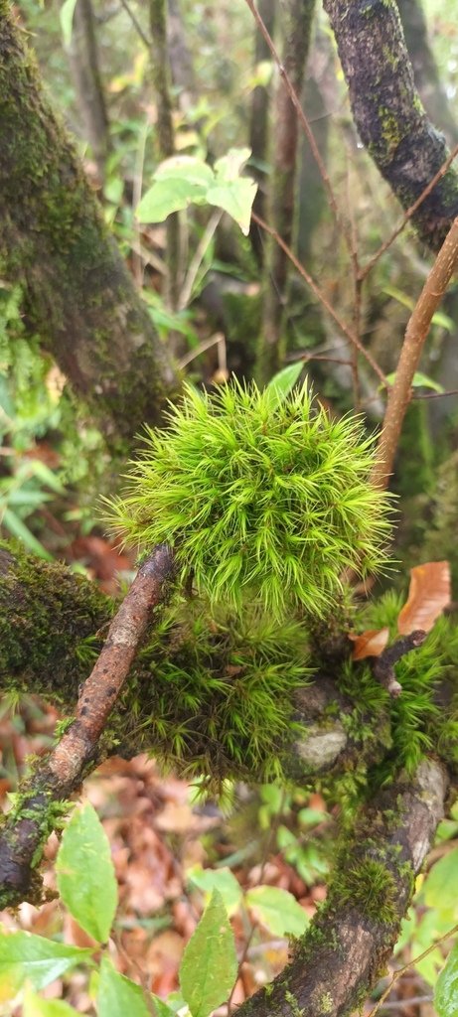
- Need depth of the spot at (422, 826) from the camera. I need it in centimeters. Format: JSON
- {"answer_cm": 32.0}
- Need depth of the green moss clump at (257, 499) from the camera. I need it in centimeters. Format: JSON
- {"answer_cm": 25.3}
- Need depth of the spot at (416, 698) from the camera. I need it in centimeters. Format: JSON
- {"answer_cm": 34.6}
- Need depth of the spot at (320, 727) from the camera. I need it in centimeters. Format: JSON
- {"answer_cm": 32.8}
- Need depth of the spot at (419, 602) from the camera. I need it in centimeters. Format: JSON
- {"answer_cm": 32.4}
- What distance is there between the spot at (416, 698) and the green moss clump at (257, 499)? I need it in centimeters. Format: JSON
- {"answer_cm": 15.7}
